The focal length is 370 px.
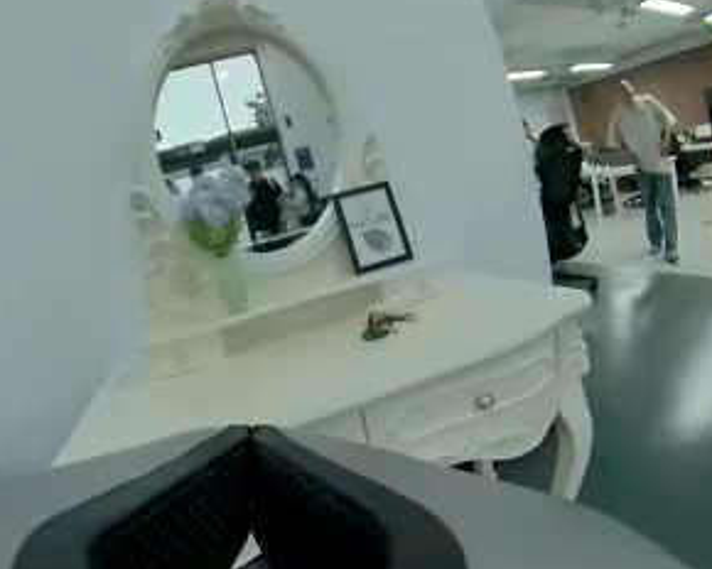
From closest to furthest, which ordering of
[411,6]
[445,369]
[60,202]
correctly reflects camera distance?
[445,369] → [60,202] → [411,6]

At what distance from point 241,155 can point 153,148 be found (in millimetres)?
216

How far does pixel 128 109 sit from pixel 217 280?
46.7 cm

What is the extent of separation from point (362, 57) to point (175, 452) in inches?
40.92

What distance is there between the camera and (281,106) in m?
0.86

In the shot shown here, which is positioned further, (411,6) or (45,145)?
(411,6)

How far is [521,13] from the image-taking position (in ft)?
10.12

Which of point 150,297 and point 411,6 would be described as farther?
point 411,6

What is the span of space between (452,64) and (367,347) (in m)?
0.88

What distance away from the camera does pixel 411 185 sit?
1001 millimetres

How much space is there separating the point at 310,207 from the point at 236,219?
0.27m

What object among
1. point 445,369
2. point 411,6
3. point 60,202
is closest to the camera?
point 445,369

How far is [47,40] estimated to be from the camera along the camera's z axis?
0.58 m

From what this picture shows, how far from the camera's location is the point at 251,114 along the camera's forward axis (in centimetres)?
83.3

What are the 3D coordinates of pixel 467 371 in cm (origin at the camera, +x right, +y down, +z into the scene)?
(17.9, 13.9, 60.2)

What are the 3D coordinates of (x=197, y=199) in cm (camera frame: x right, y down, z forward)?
(-28.3, -15.2, 61.5)

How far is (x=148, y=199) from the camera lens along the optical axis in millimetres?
726

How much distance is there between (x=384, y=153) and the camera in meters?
0.95

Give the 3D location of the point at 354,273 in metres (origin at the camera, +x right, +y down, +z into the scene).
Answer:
(-0.002, -0.025, 0.881)

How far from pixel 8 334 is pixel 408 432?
93.6 cm

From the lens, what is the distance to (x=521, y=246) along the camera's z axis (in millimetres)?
1224

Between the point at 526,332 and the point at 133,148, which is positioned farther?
the point at 133,148

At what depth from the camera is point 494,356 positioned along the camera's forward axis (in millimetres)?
609
